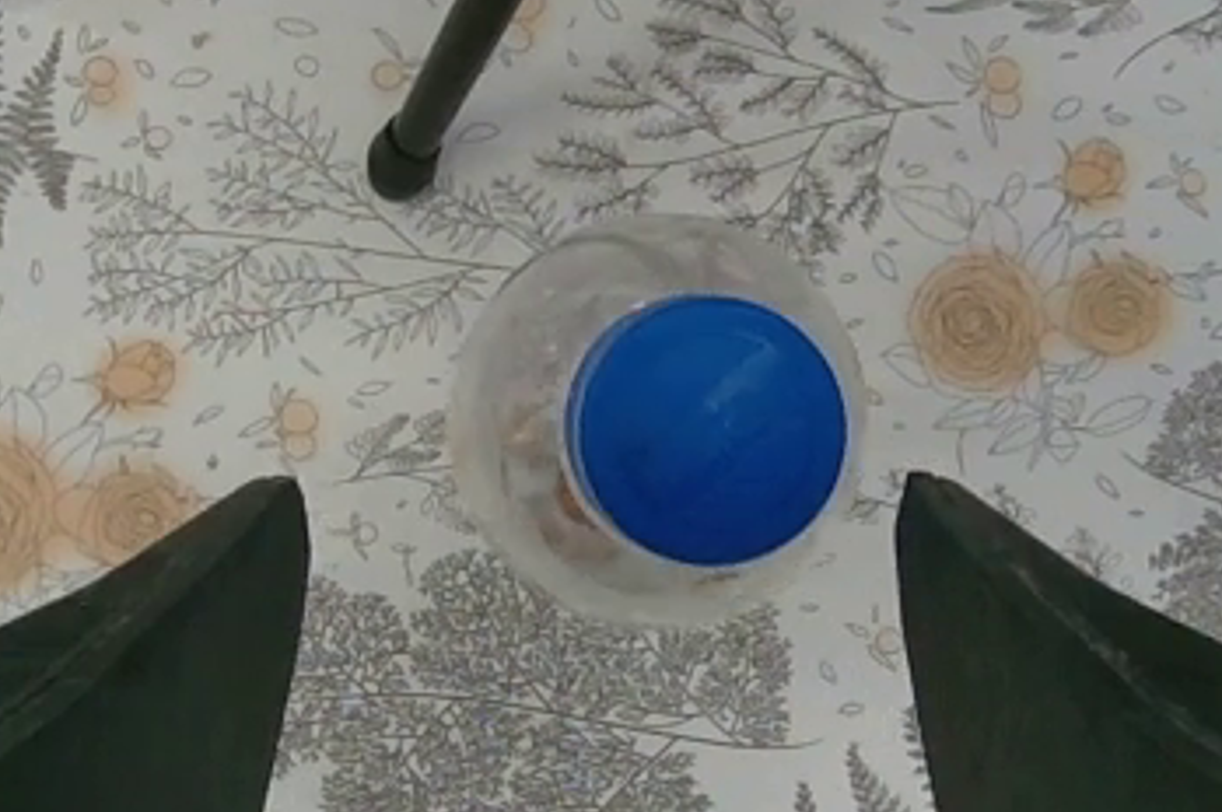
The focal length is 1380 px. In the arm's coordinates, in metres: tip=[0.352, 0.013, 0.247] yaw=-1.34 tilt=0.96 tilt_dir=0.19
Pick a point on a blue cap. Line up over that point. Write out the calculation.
Blue cap: pixel (709, 404)
Spot straight below the gripper: (601, 507)
Offset right in the picture ≈ 0.011 m
Offset up in the picture ≈ 0.012 m
Picture right, in the arm's axes = (cos(yaw), sin(yaw)) = (cos(-1.34), sin(-1.34)) = (0.229, -0.973)
Picture up, in the arm's axes = (-sin(yaw), cos(yaw)) = (0.973, 0.229)
Move = offset right × picture right + offset up × picture up = 0.011 × (0.229, -0.973) + 0.012 × (0.973, 0.229) = (0.014, -0.008) m
Target = tip + move = (0.352, 0.013) + (0.014, -0.008) = (0.366, 0.005) m
Length of the move = √(0.014² + (-0.008)²) = 0.016 m
Lined up before the move (within 0.02 m)? 0.016 < 0.02, so yes
